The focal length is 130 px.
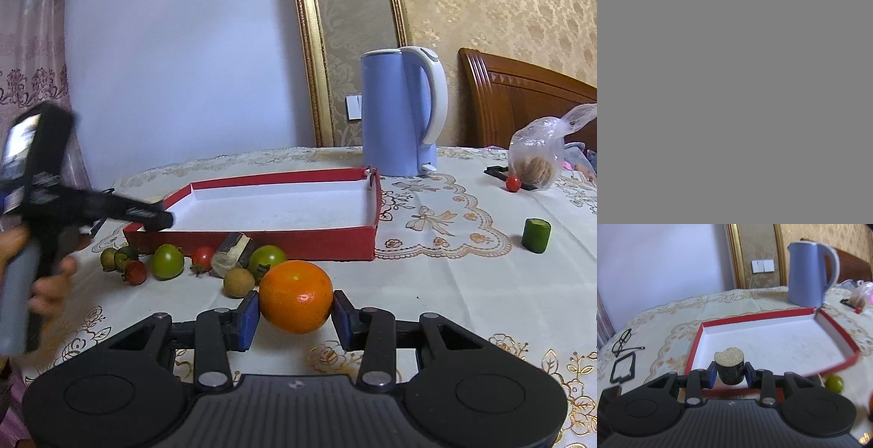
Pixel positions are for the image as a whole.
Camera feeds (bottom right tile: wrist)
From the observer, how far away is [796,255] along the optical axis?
32.6cm

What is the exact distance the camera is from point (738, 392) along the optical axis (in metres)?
0.15

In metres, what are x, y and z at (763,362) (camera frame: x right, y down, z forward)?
(0.056, 0.053, 0.219)

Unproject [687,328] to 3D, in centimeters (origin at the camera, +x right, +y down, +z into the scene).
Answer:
(-13.2, -1.4, 37.0)

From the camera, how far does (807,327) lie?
0.28m

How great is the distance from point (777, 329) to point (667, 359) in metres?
0.27

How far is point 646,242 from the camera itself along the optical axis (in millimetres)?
614

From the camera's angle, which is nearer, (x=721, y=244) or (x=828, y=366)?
(x=828, y=366)

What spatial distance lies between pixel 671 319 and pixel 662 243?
68.4 cm

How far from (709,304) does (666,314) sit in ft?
0.66

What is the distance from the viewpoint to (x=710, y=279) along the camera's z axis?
0.89m

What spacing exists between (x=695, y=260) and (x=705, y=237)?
0.19 meters

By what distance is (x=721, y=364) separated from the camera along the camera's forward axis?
12.3cm

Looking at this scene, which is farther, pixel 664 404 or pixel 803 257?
pixel 803 257

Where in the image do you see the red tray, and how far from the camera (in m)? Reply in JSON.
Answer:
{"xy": [838, 325], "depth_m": 0.215}

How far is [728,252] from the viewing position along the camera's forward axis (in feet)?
2.60

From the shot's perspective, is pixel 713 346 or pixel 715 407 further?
pixel 713 346

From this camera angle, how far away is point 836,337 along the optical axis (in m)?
0.22
